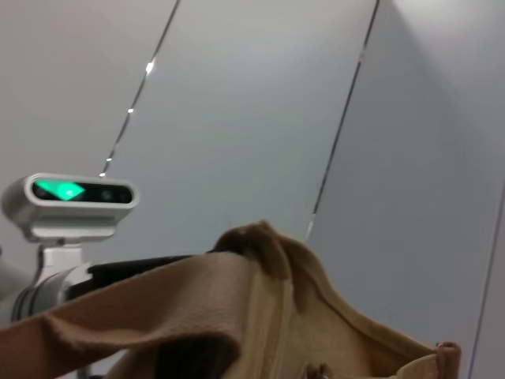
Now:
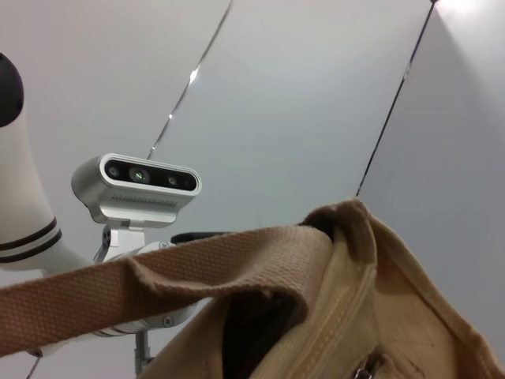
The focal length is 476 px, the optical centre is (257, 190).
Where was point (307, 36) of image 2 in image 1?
[260, 27]
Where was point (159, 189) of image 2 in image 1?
[93, 204]
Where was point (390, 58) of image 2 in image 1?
[344, 43]
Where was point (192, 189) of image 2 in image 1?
[129, 201]
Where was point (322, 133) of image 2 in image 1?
[282, 123]
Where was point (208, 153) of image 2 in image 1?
[168, 152]
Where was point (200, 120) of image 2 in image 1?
[156, 119]
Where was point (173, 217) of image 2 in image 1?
[111, 230]
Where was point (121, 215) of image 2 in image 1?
[55, 233]
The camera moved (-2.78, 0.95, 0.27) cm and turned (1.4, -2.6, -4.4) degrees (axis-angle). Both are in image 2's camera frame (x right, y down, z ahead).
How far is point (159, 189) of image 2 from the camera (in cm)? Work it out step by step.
Match in image 1: (93, 204)
Lens distortion: small
Without the rotation = (93, 204) rotated by (-1.4, 2.6, 4.4) degrees = (116, 204)
Disparity in x = 116 - 159 = -43 px
Pixels from centre = 116 - 257 = -141 px
Depth = (focal length * move right - pixels from centre * move ahead) / disparity = (476 * (-2.78) - (-141) * 0.27) / (-43) = (-1323.28 - (-38.07)) / (-43) = -1285.21 / (-43) = 29.9 cm
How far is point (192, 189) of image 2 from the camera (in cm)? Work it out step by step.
Match in image 1: (129, 201)
Lens distortion: small
Without the rotation = (129, 201) rotated by (-1.4, 2.6, 4.4) degrees = (151, 204)
Disparity in x = 151 - 192 = -41 px
Pixels from centre = 151 - 257 = -106 px
Depth = (focal length * move right - pixels from centre * move ahead) / disparity = (476 * (-2.78) - (-106) * 0.27) / (-41) = (-1323.28 - (-28.62)) / (-41) = -1294.66 / (-41) = 31.6 cm
